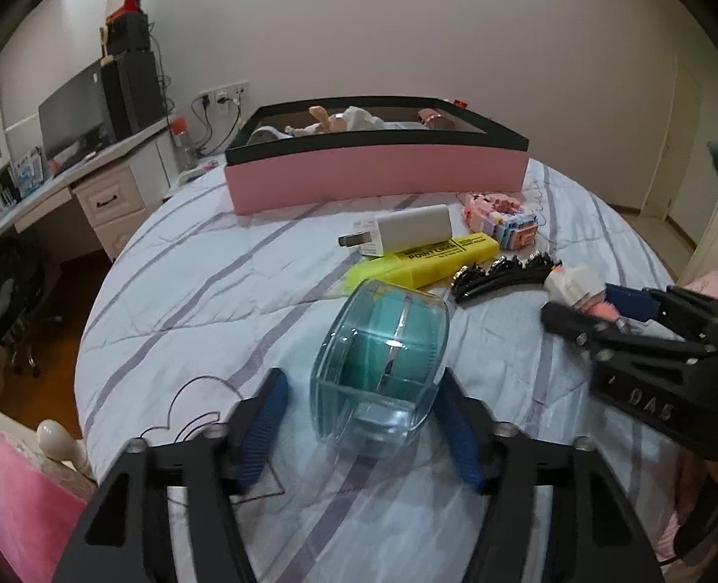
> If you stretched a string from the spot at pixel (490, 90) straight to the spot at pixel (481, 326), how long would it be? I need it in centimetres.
162.7 cm
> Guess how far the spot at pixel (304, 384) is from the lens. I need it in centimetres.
11.6 cm
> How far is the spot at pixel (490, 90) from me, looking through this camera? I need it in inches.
45.7 in
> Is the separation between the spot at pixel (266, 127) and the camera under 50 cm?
yes
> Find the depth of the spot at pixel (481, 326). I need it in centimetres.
13.8 cm
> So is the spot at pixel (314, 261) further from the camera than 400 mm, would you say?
no
